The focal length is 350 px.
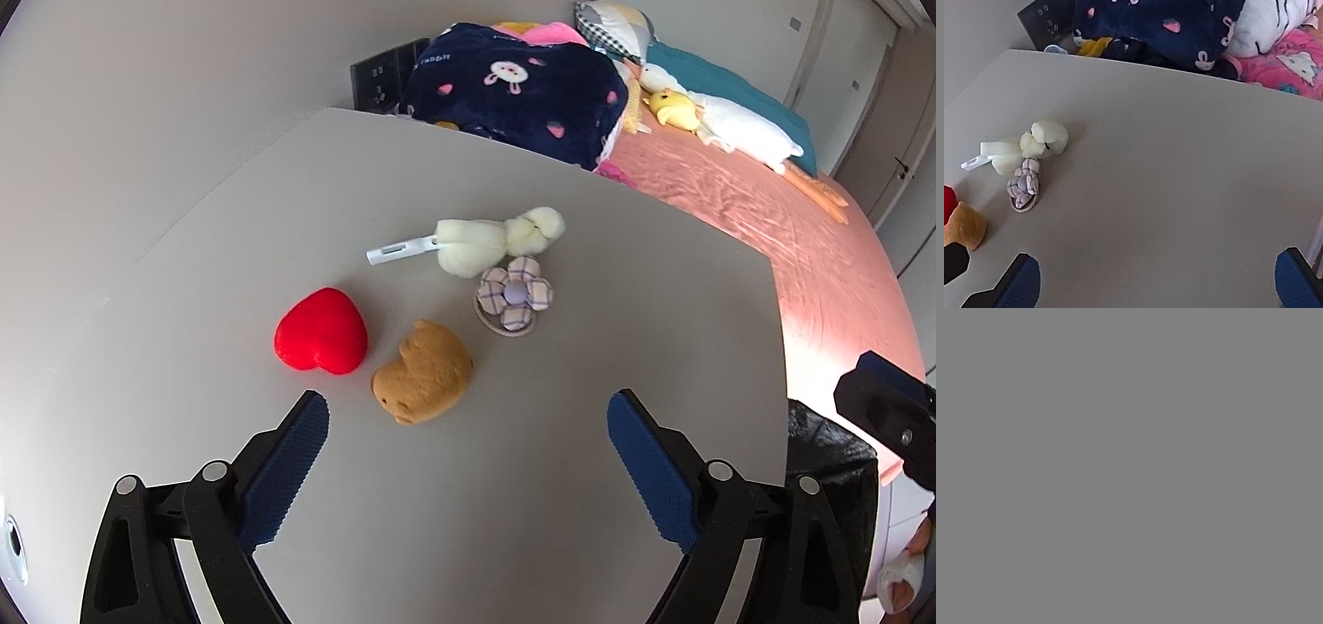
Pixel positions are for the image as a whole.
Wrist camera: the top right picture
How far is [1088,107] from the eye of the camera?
13.03 inches

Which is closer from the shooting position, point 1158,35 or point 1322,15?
point 1158,35

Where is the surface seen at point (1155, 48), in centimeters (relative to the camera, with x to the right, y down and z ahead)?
(2.8, -14.2, 45.6)

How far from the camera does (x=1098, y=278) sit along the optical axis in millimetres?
210

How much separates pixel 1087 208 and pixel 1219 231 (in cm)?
9.8

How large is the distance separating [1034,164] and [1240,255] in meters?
0.170

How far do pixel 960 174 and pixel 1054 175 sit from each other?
129 millimetres

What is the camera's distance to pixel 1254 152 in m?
0.233

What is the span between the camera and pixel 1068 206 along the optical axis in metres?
0.258

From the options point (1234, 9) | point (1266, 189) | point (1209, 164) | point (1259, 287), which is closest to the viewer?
point (1259, 287)

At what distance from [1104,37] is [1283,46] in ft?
1.094

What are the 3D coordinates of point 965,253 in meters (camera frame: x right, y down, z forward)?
(-0.097, 0.056, 0.180)

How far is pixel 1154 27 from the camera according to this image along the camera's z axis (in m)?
0.443

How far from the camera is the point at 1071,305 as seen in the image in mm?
204

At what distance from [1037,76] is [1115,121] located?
0.541ft

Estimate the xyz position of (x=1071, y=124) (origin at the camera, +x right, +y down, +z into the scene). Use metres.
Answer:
(-0.058, -0.028, 0.324)

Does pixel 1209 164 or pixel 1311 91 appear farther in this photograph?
pixel 1311 91

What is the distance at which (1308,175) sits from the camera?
0.679 ft

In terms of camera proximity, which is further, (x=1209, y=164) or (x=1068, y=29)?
(x=1068, y=29)

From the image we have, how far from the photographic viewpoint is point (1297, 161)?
216mm

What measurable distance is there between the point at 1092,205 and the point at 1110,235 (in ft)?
0.102

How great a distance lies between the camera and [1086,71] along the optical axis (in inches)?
14.83

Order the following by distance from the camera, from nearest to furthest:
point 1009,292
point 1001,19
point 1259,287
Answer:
1. point 1009,292
2. point 1259,287
3. point 1001,19
